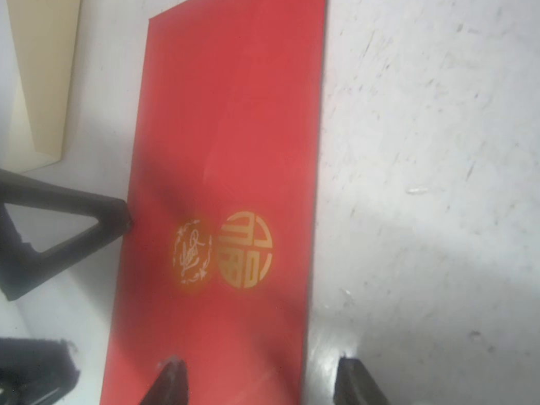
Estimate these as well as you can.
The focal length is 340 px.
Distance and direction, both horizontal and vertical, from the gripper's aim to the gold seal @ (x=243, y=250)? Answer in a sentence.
The in-plane displacement between the gripper axis and the gold seal @ (x=243, y=250) amounts to 0.000 metres to the right and 0.009 metres up.

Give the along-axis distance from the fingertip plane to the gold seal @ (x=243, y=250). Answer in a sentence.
The approach-axis offset between the TCP and the gold seal @ (x=243, y=250) is 0.039 metres.

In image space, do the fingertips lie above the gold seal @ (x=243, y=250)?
No.

